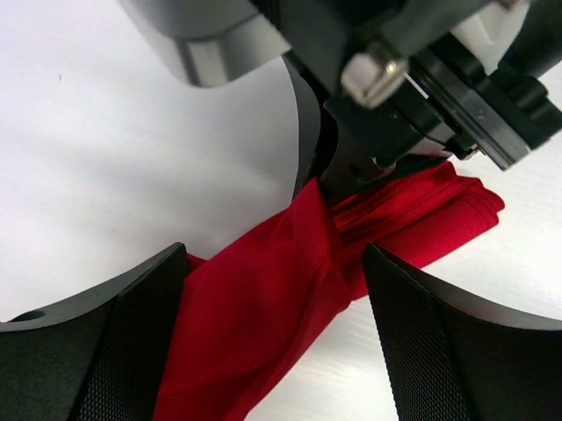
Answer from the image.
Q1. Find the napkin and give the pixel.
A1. (262,297)

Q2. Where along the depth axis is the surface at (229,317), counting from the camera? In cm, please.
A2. 16.1 cm.

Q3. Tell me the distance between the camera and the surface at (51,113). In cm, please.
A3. 20.8 cm.

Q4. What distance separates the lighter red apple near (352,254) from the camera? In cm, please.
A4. Not in frame.

